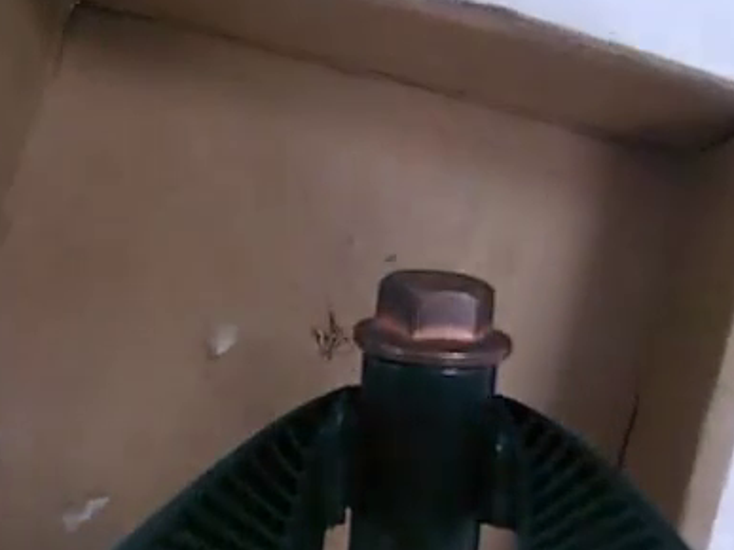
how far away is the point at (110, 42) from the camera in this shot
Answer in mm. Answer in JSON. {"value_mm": 190}
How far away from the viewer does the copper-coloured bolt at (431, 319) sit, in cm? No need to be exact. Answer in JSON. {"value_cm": 12}
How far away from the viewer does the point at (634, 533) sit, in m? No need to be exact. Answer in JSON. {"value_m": 0.09}
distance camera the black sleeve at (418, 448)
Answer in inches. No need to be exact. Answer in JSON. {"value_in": 5}
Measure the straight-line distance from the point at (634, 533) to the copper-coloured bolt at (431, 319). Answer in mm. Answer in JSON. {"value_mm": 38}
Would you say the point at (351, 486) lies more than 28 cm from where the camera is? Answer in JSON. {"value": false}
